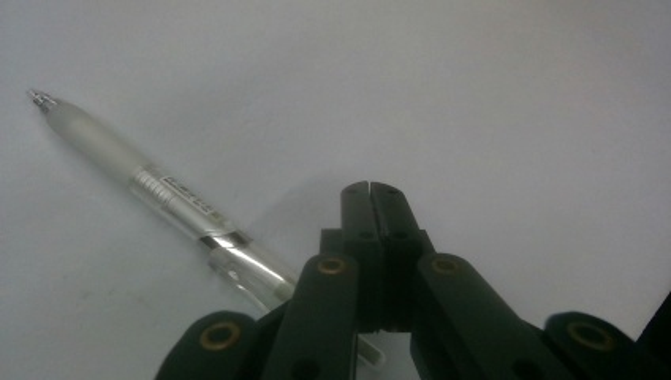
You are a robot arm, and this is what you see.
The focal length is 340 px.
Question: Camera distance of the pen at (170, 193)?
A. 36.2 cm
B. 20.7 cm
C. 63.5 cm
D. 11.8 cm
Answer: D

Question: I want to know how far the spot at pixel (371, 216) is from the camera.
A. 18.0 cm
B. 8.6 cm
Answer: B

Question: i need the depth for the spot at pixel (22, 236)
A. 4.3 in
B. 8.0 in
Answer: A

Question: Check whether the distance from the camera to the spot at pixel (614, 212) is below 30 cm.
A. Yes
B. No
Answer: A

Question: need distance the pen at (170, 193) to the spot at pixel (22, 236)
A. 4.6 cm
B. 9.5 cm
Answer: A

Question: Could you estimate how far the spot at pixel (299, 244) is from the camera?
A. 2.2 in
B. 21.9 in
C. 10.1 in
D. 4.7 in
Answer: D

